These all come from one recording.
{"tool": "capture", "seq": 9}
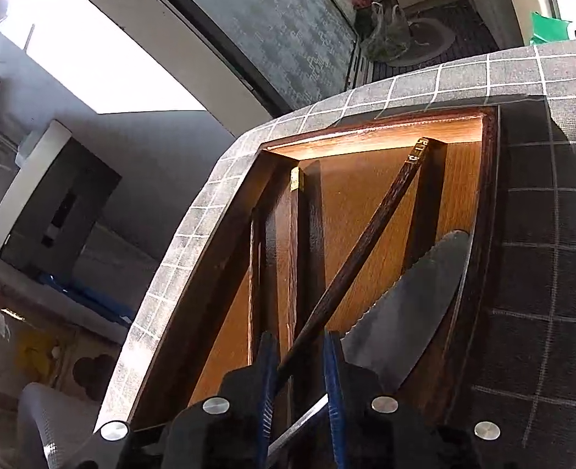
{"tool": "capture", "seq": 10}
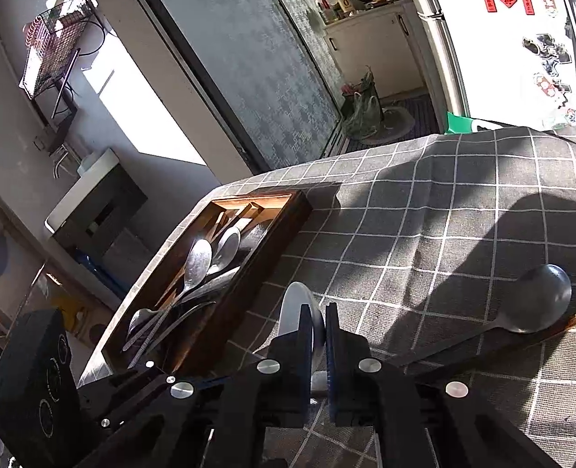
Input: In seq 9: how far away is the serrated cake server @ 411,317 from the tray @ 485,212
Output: 2.1 inches
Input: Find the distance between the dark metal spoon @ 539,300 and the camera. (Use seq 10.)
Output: 4.3 inches
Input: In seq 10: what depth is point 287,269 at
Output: 10.2 inches
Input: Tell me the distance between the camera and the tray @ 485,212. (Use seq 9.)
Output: 4.6 inches
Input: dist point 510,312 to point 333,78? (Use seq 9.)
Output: 46.4 inches
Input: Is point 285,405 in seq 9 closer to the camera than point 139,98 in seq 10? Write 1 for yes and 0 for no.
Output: 1
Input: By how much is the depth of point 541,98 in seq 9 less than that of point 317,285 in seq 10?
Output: 3.2 inches
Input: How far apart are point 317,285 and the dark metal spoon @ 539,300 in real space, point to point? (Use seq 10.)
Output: 6.6 inches
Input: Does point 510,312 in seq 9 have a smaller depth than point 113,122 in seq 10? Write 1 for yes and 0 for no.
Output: 1
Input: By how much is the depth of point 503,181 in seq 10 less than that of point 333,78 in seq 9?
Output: 36.9 inches
